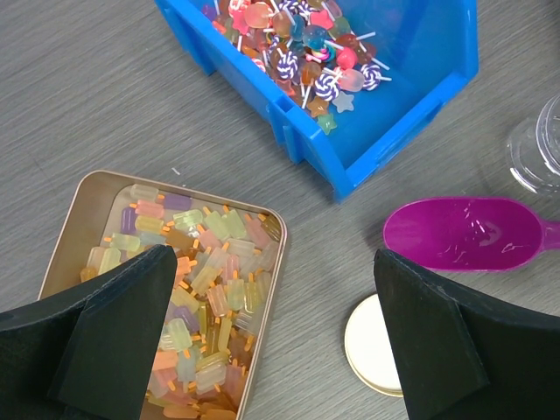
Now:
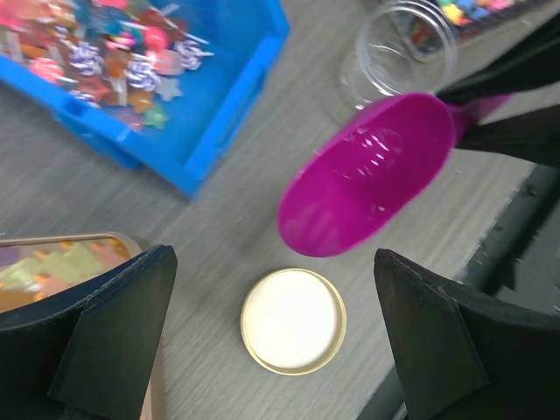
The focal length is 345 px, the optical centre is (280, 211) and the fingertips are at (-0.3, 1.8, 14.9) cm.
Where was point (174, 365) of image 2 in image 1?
[277, 338]
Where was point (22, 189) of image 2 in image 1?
[207, 156]
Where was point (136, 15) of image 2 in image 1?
[335, 36]
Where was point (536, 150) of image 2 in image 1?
out of view
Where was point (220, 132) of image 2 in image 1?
[382, 150]
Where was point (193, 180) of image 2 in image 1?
[350, 185]
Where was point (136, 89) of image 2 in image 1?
[317, 97]
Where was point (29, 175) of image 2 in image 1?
[215, 146]
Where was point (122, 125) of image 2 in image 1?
[317, 126]
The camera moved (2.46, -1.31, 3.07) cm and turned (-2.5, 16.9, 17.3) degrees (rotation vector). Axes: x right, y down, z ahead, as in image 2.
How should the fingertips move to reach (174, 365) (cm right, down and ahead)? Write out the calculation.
Match in image 1: (277, 338)
Lens distortion: small
With the camera's turn undone = (277, 338) rotated by (2.5, -16.9, -17.3) degrees = (212, 335)
Shift in x = 212 - 174 = 38 px
Pixels from centre = 212 - 280 = -68 px
Depth = (focal length * move right - pixels from centre * move ahead) / shift = (345 * 2.46 - (-68) * 3.07) / 38 = (848.7 - (-208.76)) / 38 = 1057.46 / 38 = 27.8 cm
Right of the camera = (x - centre x) * depth / focal length = (174 - 280) * 27.8 / 345 = -8.5 cm
Down from the camera = (y - centre y) * depth / focal length = (365 - 211) * 27.8 / 345 = 12.4 cm
Offset = (right, down, depth) - fingertips = (-8.5, 12.4, 27.8) - (-0.3, 1.8, 14.9) = (-8.2, 10.6, 12.9) cm
If I closed now, would that point be between the fingertips? no
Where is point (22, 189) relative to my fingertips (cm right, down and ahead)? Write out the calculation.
Match in image 1: (207, 156)
Lens distortion: too large to triangulate
Depth ~ 27.3 cm
Right of the camera ~ -20.8 cm
Down from the camera ~ -1.8 cm
Offset = (right, down, depth) - fingertips = (-20.8, -1.8, 27.3) - (-0.3, 1.8, 14.9) = (-20.5, -3.6, 12.4) cm
If I closed now, would that point be between the fingertips? no
